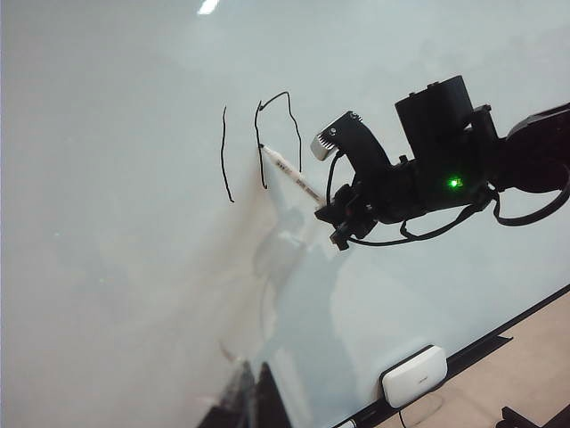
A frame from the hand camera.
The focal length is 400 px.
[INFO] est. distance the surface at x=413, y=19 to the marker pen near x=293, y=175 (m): 0.304
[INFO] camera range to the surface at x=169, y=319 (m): 0.516
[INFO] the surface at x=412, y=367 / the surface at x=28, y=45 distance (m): 0.685
